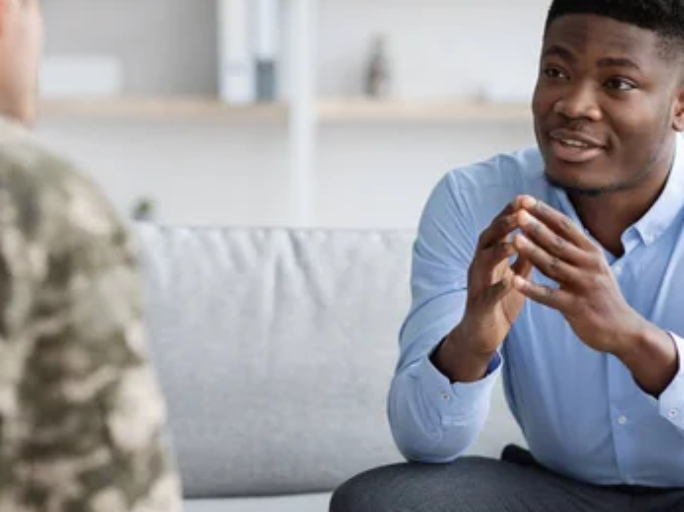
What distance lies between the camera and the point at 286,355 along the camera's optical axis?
2372 millimetres

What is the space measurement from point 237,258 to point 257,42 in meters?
2.34

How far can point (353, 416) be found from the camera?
92.6 inches

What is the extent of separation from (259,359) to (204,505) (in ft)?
0.76

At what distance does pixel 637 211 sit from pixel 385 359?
18.4 inches

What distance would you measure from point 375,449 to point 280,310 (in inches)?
10.2

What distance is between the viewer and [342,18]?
16.4 ft

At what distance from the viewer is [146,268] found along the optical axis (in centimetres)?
243

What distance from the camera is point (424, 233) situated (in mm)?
2157

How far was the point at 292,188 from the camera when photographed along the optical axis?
4764mm

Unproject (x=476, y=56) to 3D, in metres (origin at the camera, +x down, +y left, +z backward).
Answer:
(-0.63, -0.43, -4.95)

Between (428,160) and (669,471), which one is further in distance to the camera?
(428,160)

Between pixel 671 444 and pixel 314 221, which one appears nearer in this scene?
pixel 671 444

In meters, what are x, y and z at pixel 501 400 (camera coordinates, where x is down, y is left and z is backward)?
(0.22, -0.24, -2.39)

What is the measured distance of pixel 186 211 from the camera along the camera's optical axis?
16.6ft

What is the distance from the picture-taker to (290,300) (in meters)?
2.41

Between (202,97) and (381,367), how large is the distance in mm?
2709

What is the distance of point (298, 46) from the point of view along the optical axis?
186 inches

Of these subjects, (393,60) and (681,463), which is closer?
(681,463)

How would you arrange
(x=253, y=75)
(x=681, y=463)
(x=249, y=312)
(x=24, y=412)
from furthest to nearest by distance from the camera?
(x=253, y=75)
(x=249, y=312)
(x=681, y=463)
(x=24, y=412)

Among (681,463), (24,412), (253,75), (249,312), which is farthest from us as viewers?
(253,75)

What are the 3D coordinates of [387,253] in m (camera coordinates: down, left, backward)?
(0.00, -0.07, -2.46)

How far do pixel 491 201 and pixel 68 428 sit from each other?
1289mm
